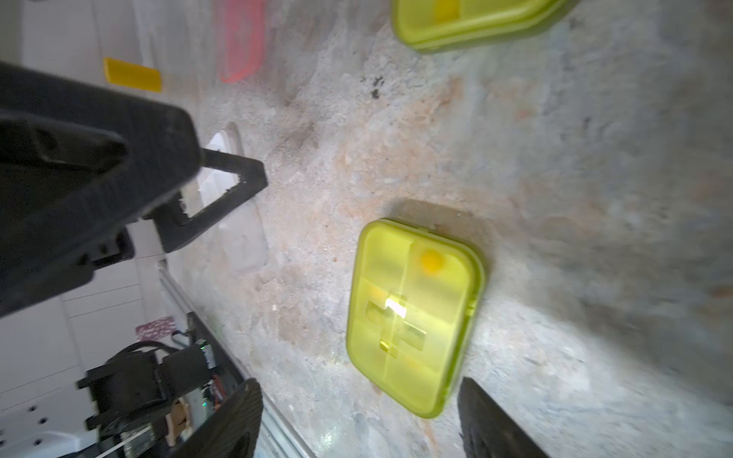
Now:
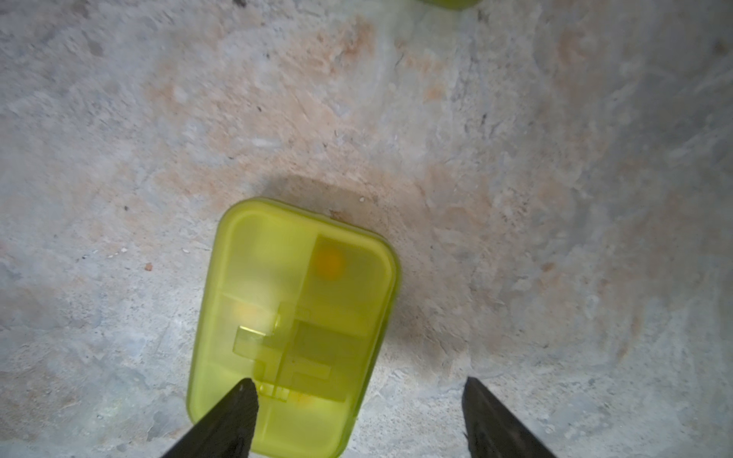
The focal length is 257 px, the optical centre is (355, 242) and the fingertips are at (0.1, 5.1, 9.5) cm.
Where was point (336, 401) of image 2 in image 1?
[432, 369]
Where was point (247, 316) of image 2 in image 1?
[374, 294]
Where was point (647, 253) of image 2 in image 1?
out of view
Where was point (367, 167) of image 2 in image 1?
[462, 188]
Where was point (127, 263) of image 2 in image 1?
[326, 256]
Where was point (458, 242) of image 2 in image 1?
[562, 252]
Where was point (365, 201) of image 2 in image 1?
[462, 216]
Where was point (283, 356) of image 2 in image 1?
[393, 324]
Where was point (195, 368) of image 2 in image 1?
[349, 323]
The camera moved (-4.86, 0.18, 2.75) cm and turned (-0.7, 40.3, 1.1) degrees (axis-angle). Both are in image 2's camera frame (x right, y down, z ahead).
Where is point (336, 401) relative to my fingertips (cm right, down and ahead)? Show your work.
Same point in image 1: (432, 369)
Lens distortion: small
Corrected for the turn = (432, 369) rotated by (0.7, -40.3, -1.1) degrees = (245, 371)
Disparity in x = 245 - 336 = -91 px
Pixels from centre = 245 - 355 = -110 px
Depth = (focal length * move right - pixels from centre * move ahead) / disparity = (257 * (-4.86) - (-110) * 2.75) / (-91) = (-1249.02 - (-302.5)) / (-91) = -946.52 / (-91) = 10.4 cm
Right of the camera ~ -0.7 cm
Down from the camera ~ 6.0 cm
From the fingertips = (right, down, depth) - fingertips = (-0.7, 6.0, 10.4) - (0.1, 5.1, 9.5) = (-0.8, 0.9, 0.9) cm
Between the fingers? maybe
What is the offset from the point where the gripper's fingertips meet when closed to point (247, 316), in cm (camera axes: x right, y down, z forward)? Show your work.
Same point in image 1: (374, 294)
Lens distortion: small
Corrected for the turn = (374, 294) rotated by (0.7, -40.3, -1.1) degrees = (169, 304)
Disparity in x = 169 - 247 = -78 px
Pixels from centre = 169 - 355 = -186 px
Depth = (focal length * move right - pixels from centre * move ahead) / disparity = (257 * (-4.86) - (-186) * 2.75) / (-78) = (-1249.02 - (-511.5)) / (-78) = -737.52 / (-78) = 9.5 cm
Right of the camera ~ -4.0 cm
Down from the camera ~ 2.5 cm
From the fingertips = (right, down, depth) - fingertips = (-4.0, 2.5, 9.5) - (0.1, 5.1, 9.5) = (-4.1, -2.6, 0.0) cm
Between the fingers? no
